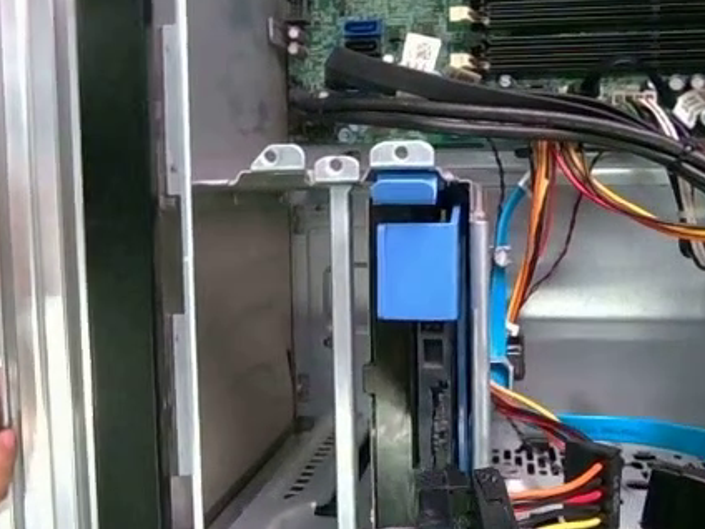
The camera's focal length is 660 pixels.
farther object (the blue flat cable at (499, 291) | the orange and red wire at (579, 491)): The blue flat cable.
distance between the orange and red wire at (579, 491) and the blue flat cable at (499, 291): 9 cm.
